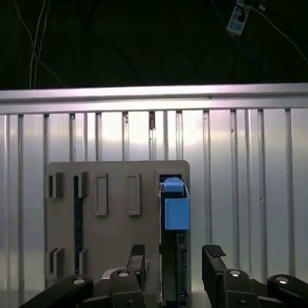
> Which is at less depth: the point at (138,37) or the point at (96,197)?
[a] the point at (138,37) [b] the point at (96,197)
[b]
> Which is at less depth: the holder near (114,218) or the point at (288,16)?
[a] the holder near (114,218) [b] the point at (288,16)
[a]
> Which is at less depth: the point at (173,292) or the point at (262,98)?
[a] the point at (262,98) [b] the point at (173,292)
[b]
